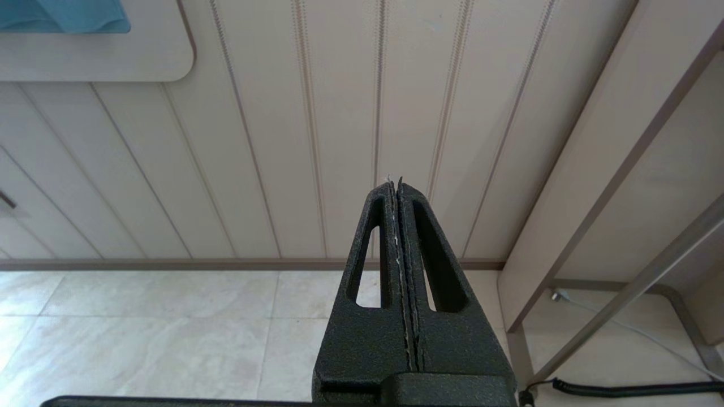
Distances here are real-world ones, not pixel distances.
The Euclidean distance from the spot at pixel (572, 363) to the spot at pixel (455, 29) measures 77 cm.
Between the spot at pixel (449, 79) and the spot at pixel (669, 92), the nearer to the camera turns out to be the spot at pixel (669, 92).
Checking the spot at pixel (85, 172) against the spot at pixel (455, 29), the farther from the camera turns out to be the spot at pixel (85, 172).
